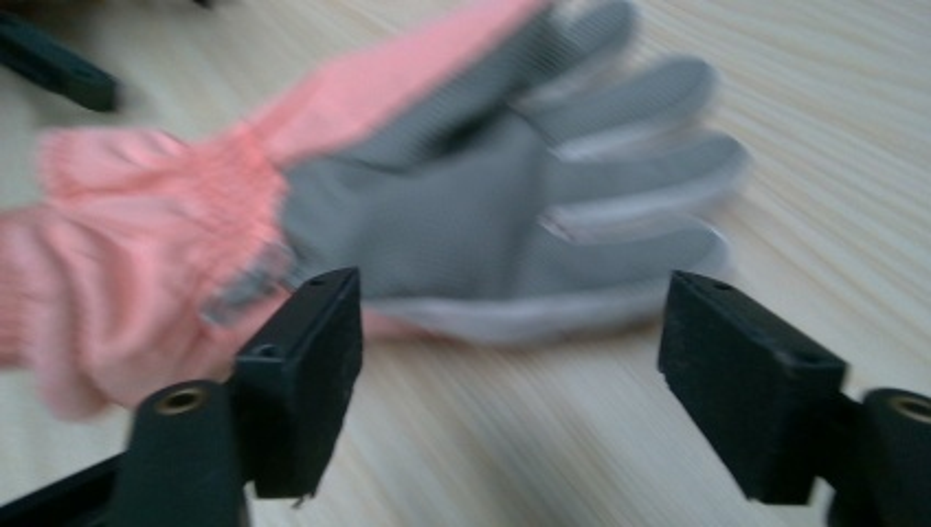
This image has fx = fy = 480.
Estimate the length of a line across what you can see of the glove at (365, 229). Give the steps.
Actual size ≈ 8.5 cm
Edge pixels: (336, 60), (384, 333)
Apparent size = √((384 − 336)² + (333 − 60)²) = 277 px
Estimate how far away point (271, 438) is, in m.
0.06
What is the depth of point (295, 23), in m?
0.24
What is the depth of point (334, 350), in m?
0.08
